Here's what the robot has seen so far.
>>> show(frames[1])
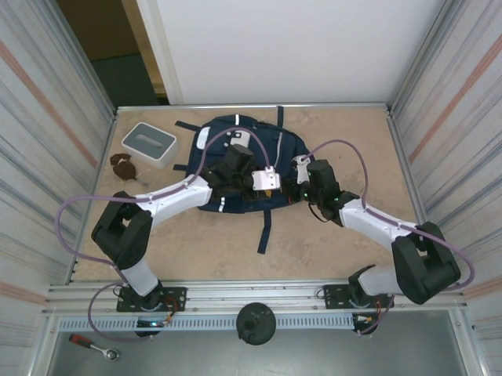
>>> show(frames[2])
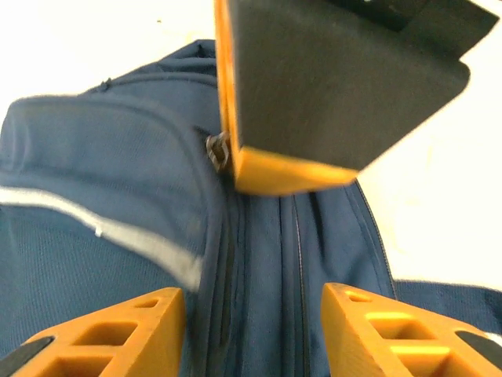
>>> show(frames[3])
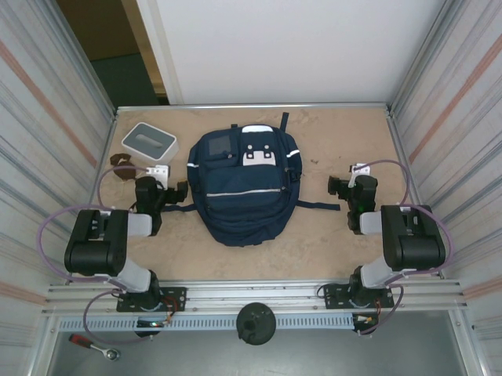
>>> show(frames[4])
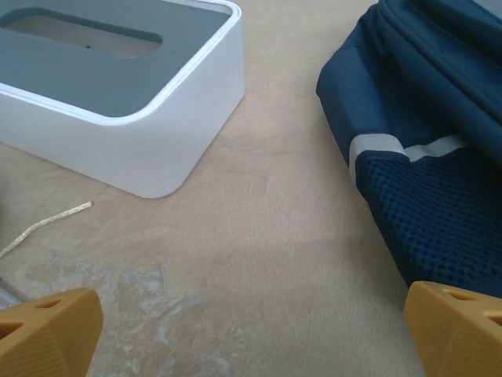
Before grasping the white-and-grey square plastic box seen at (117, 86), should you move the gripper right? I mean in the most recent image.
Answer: No.
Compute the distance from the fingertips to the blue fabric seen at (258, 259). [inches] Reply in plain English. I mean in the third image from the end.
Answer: The blue fabric seen at (258, 259) sits 1.4 inches from the gripper's fingertips.
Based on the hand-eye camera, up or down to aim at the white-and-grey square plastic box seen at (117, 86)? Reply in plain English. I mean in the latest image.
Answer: In the gripper's camera frame, the direction toward the white-and-grey square plastic box seen at (117, 86) is up.
